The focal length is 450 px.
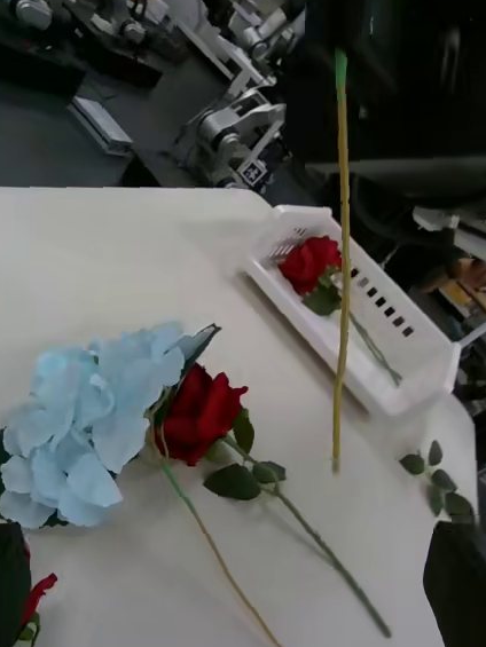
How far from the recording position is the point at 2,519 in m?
0.28

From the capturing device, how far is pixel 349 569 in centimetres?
44.2

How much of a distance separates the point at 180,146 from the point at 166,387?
3241 mm

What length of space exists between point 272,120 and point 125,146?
2.897ft

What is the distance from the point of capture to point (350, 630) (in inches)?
15.52

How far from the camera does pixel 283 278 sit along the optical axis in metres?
0.79

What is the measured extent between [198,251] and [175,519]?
422 millimetres

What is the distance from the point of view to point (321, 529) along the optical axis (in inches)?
17.85

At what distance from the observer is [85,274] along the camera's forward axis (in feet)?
1.57

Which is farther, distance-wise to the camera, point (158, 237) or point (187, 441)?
point (158, 237)

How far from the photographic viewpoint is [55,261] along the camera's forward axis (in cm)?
46.1

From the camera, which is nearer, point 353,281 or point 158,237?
point 158,237

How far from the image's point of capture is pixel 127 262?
0.54 metres

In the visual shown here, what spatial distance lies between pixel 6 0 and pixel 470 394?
2790mm

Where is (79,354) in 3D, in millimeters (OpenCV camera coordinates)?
(-113, 21, 308)

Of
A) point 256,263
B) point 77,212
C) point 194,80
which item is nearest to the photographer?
point 77,212

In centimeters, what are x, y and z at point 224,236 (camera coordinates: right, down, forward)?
(-3.3, -15.2, 78.0)
